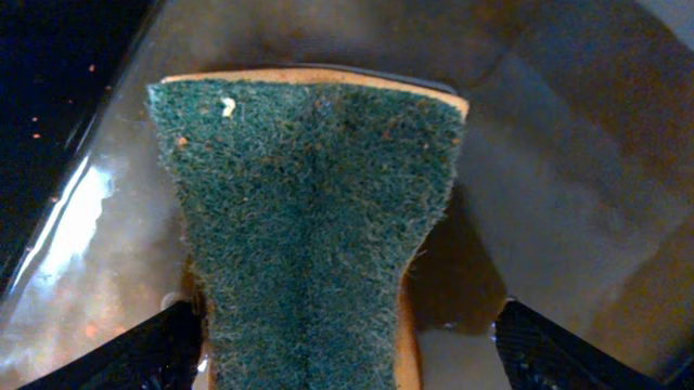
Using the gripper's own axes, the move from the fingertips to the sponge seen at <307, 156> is 1 cm left, 5 cm up and 1 cm back.
